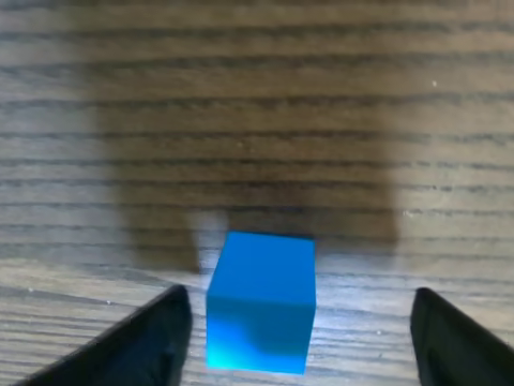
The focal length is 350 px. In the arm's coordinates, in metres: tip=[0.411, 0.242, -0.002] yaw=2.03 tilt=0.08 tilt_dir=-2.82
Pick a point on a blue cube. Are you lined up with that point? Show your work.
Blue cube: pixel (262, 287)
Going straight down, the gripper lands at: (301, 304)
Error right in the picture ~ -0.010 m
Error up in the picture ~ 0.014 m
Picture right, in the arm's axes = (cos(yaw), sin(yaw)) = (cos(2.03), sin(2.03)) = (-0.443, 0.896)
Picture up, in the arm's axes = (-sin(yaw), cos(yaw)) = (-0.896, -0.443)
Move = error right * picture right + error up * picture up = -0.010 * (-0.443, 0.896) + 0.014 * (-0.896, -0.443) = (-0.008, -0.015) m
Goal = tip + move = (0.411, 0.242) + (-0.008, -0.015) = (0.403, 0.227) m
Length of the move = sqrt((-0.008)**2 + (-0.015)**2) = 0.017 m
Lined up (within 0.02 m)? 0.017 < 0.02, so yes
